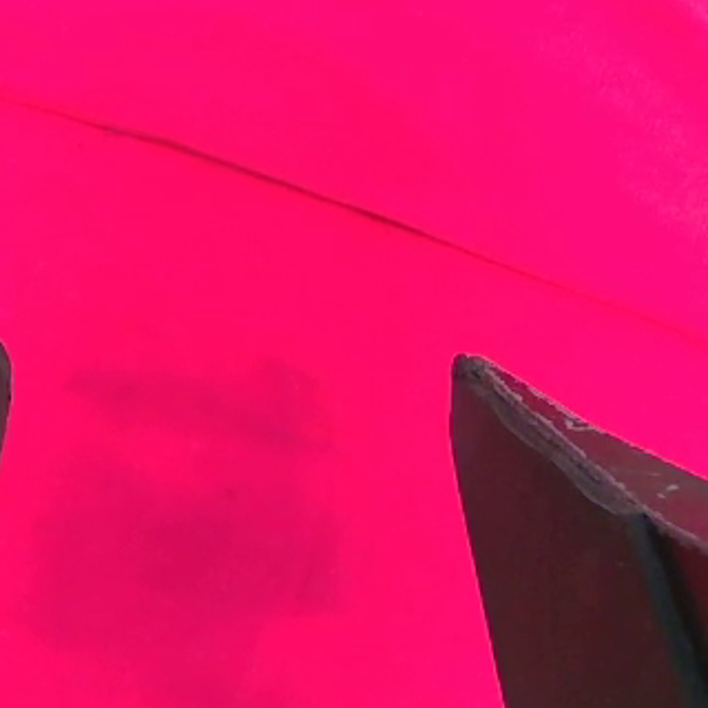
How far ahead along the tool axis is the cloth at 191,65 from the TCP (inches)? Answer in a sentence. The approach-axis offset between the TCP and the cloth at 191,65 is 5.1in.
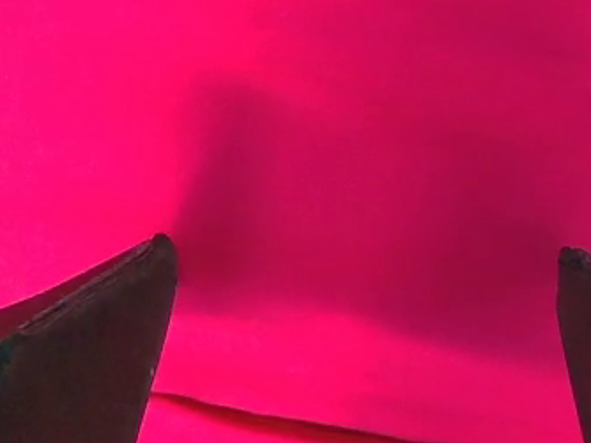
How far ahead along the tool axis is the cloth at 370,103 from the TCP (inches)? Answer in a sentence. The approach-axis offset between the TCP and the cloth at 370,103 is 0.8in.
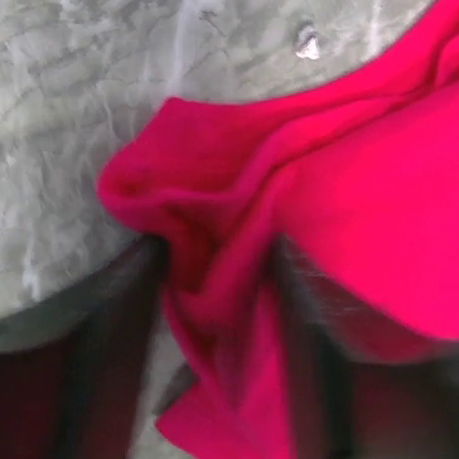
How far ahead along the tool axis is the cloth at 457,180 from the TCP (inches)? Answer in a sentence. The approach-axis offset between the TCP and the cloth at 457,180 is 1.2in.
